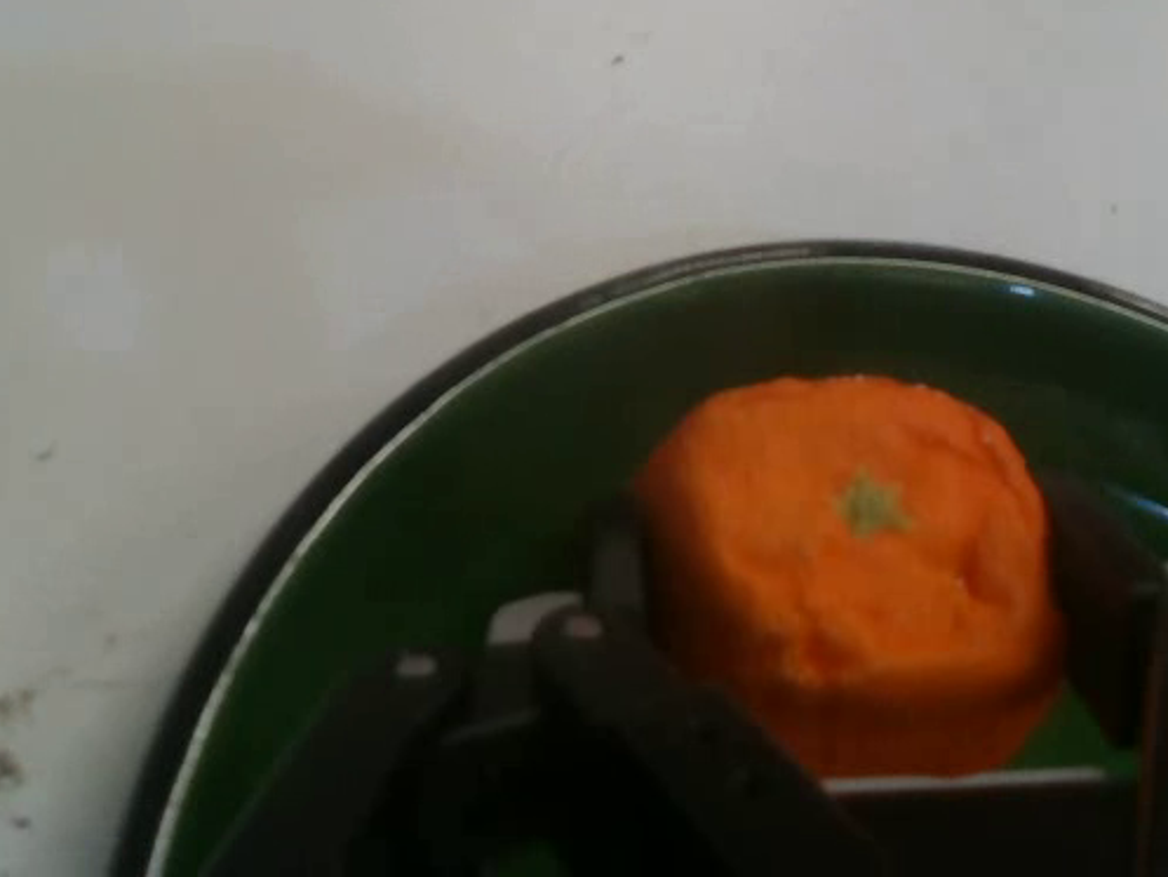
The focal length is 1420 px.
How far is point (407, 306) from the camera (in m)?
0.25
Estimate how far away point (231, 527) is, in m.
0.22
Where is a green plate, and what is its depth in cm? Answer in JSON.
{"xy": [457, 523], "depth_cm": 21.0}
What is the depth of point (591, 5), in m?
0.30
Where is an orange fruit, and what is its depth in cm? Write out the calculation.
Location: (858, 563)
Edge pixels: (659, 602), (1048, 553)
Size in pixels = √((1048 - 659)² + (602 - 553)²) = 392 px
True size ≈ 4.5 cm
Distance from the camera = focal length × true size / size in pixels = 1420 × 4.5 / 392 = 16.3 cm
